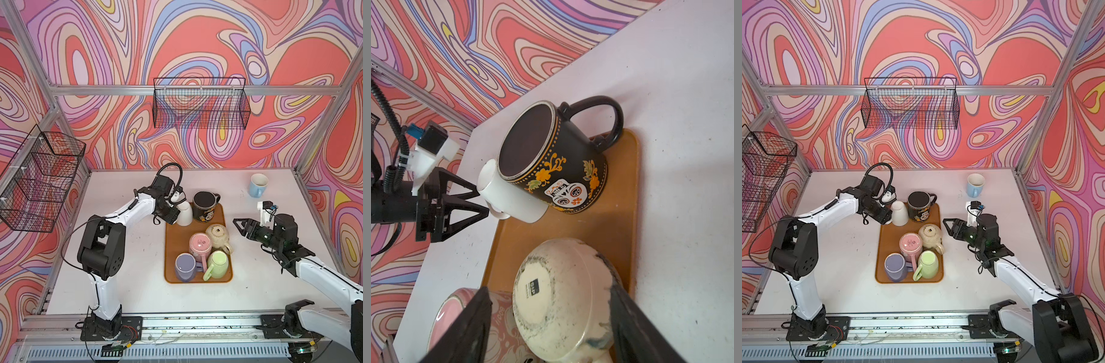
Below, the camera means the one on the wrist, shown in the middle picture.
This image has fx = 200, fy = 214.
What's the forward offset of the cream mug at pixel (559,298) from the fingertips along the tool axis? (Unit: m) Digits only. 0.039
How far would my fingertips travel in a straight line to get to the black skull mug at pixel (569,176)? (Unit: m) Digits only. 0.151
In the left-right direction, how far is the cream mug at pixel (559,298) from the fingers? (Unit: m) 0.012 to the right
As viewed from the wrist camera, by how much is the cream mug at pixel (559,298) above or below the gripper's line? (Unit: m) 0.058 down
